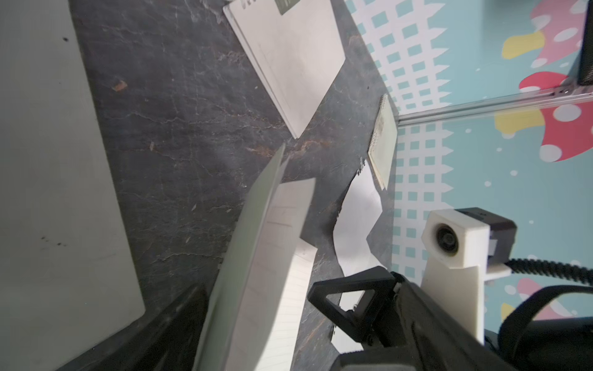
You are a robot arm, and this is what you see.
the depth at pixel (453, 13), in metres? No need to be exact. 0.43 metres
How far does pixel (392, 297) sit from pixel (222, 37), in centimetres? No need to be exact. 27 centimetres
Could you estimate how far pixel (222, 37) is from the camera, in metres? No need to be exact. 0.20 metres
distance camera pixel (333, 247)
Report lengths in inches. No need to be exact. 14 inches
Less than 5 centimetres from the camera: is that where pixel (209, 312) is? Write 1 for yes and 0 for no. 0
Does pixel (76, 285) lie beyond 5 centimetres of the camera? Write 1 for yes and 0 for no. 1
